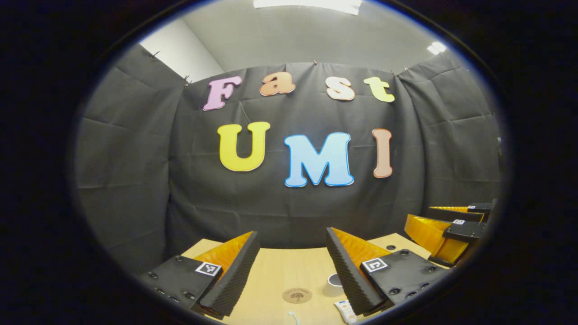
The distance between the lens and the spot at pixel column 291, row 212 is 85 cm.
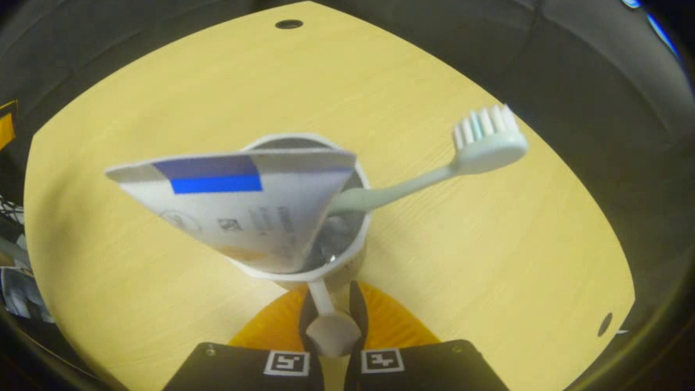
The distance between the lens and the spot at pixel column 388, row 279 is 18 cm.
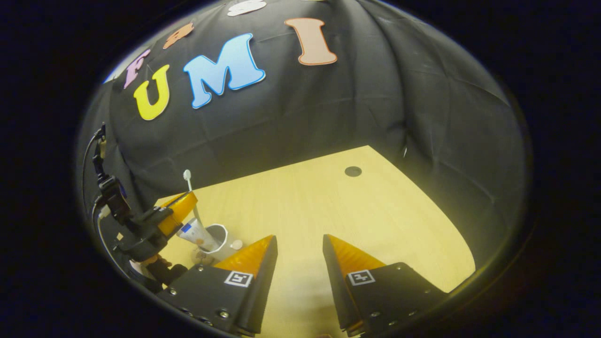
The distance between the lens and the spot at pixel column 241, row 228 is 35 cm.
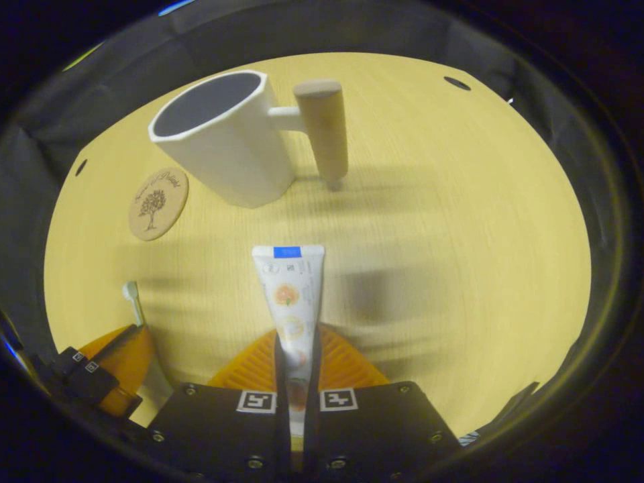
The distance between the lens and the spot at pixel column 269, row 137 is 11 cm.
